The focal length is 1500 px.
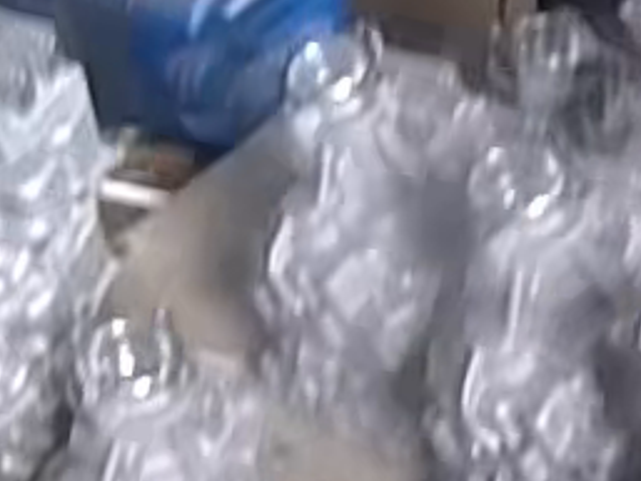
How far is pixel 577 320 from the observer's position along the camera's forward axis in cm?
111.7

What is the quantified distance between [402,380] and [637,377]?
10.06 inches

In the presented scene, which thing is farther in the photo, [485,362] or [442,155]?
[442,155]

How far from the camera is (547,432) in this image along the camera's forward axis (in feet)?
3.678

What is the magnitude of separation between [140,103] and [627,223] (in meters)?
0.671

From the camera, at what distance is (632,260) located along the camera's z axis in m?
1.142

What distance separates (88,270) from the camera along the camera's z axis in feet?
4.171

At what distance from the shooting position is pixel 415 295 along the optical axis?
1237 millimetres

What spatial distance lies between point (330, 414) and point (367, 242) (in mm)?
182

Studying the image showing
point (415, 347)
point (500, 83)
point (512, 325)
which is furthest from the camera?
point (500, 83)

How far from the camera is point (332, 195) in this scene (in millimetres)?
1236

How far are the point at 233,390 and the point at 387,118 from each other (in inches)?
10.07

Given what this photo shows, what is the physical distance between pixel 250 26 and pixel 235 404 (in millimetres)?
549

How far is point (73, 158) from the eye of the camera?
1177 mm

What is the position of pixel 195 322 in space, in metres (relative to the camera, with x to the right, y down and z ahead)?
(-0.126, 0.083, 1.513)

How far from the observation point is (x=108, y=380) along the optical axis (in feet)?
3.813

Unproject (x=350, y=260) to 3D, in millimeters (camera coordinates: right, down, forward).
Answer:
(24, 16, 1248)

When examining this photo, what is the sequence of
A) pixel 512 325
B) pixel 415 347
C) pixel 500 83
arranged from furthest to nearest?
pixel 500 83 → pixel 415 347 → pixel 512 325

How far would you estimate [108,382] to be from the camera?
116.1 cm

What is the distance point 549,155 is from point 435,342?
181 mm

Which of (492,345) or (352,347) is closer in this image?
(492,345)

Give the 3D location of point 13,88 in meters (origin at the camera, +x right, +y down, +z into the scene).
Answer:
(-0.232, -0.115, 1.117)

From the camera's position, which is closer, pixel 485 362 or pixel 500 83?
pixel 485 362
